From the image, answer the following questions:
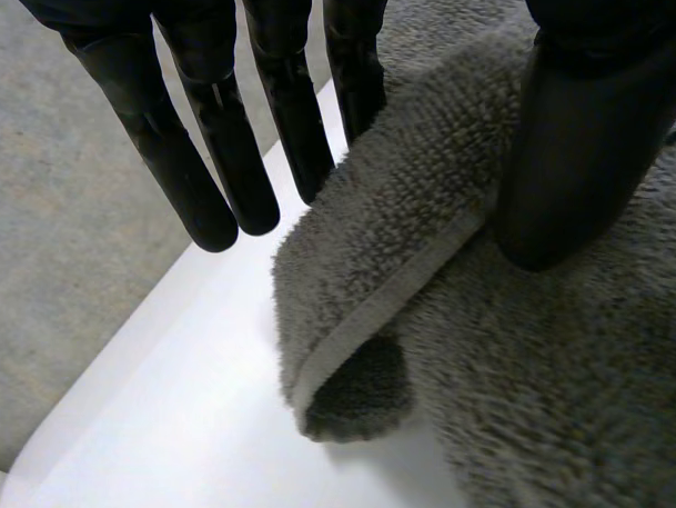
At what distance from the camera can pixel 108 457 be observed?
0.308 m

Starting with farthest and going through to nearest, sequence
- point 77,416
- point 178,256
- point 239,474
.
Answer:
point 178,256, point 77,416, point 239,474

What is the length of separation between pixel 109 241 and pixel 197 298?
186 millimetres

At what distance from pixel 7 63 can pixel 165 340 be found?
32.0 cm

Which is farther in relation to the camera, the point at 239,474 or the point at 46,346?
the point at 46,346

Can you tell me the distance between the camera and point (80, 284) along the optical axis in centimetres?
48.7

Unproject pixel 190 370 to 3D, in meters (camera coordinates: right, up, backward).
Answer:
(-0.105, -0.083, -0.310)

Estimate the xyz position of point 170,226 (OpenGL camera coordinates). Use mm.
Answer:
(-200, 33, -523)

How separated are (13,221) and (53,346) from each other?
14.1 centimetres

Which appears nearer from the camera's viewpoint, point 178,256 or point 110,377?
point 110,377

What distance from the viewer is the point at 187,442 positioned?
0.850 feet

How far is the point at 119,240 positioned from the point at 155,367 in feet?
0.702

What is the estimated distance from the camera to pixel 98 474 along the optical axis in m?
0.303

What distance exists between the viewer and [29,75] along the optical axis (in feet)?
1.434

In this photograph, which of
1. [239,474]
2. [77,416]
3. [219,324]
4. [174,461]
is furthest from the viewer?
[77,416]

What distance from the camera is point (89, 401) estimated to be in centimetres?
43.1

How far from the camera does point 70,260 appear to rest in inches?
18.85

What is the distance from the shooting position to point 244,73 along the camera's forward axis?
0.537 meters

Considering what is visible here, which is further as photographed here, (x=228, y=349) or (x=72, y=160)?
(x=72, y=160)

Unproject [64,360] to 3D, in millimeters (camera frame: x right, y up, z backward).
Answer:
(-308, -121, -492)

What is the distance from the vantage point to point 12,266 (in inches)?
17.93

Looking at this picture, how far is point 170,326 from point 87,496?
0.154 m

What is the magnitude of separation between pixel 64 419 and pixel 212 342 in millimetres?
253
